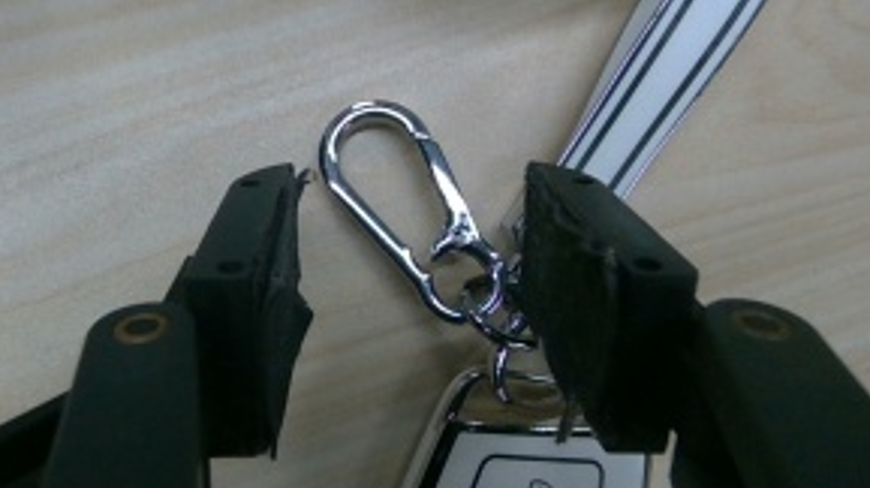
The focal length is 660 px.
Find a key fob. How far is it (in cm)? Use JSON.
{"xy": [495, 477], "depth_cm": 10.6}
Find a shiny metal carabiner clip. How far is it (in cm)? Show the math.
Pixel: (368, 115)
Endpoints: (340, 113), (497, 304)
Size in the image = √((497 − 340)² + (304 − 113)²) = 247 px
Actual size ≈ 4.6 cm
Depth = focal length × actual size / size in the image = 660 × 4.6 / 247 = 12.3 cm
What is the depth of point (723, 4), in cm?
12.0
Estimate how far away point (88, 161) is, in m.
0.122
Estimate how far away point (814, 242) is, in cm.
13.3
